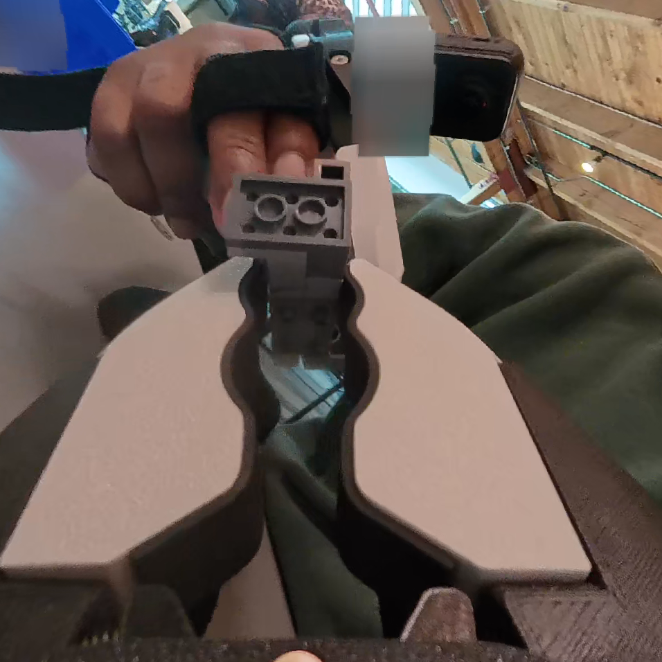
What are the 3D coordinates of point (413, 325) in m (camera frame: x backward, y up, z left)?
(-0.104, 0.002, -0.015)

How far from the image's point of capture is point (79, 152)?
0.514 meters

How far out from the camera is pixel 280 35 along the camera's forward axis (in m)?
0.235

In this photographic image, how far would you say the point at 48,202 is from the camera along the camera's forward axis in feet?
1.220

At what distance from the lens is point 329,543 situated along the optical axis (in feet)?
1.033

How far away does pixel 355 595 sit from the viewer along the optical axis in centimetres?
28.6

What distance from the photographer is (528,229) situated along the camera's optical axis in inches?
17.95

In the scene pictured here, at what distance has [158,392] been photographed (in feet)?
0.282

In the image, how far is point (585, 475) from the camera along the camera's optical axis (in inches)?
3.05

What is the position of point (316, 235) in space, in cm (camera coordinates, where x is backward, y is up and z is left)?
(-11.1, 2.0, 0.3)

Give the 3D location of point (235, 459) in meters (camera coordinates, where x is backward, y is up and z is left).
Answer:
(-0.076, -0.017, 0.013)

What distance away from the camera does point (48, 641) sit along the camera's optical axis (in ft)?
0.184
